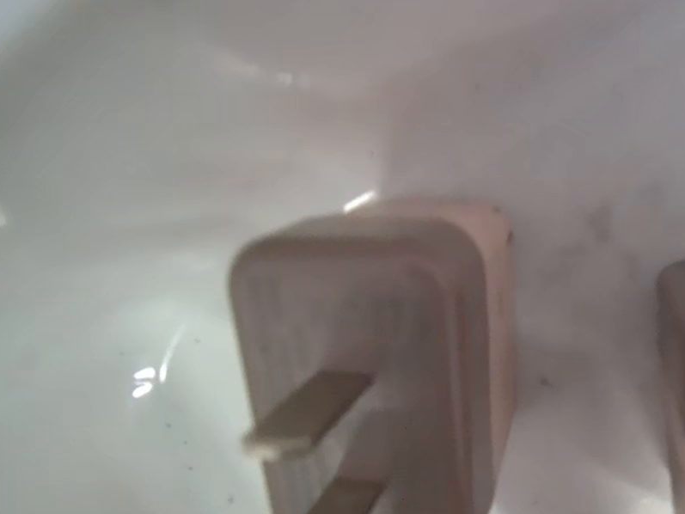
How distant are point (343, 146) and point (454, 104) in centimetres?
2.1

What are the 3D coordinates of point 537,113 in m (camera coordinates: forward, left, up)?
(0.093, -0.032, 0.022)

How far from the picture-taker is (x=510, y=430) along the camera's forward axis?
0.110 m

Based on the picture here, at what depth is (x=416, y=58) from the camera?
0.099m

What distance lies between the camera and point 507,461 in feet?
0.367

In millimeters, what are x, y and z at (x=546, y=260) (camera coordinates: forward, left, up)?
(99, -36, 0)

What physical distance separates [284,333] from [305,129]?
42 millimetres

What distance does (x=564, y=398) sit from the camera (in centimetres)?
10.4

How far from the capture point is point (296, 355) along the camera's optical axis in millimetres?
78

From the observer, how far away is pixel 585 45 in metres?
0.088

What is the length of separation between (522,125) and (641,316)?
0.125 ft

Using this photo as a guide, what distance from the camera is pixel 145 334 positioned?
0.132 meters

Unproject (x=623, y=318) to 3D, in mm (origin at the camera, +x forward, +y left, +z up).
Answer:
(95, -50, -10)

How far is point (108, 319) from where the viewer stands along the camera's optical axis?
0.133 meters

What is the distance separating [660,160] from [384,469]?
0.063 m

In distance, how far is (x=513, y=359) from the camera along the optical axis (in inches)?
4.01

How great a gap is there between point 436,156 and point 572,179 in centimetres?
2.4

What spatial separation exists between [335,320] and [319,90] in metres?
0.045
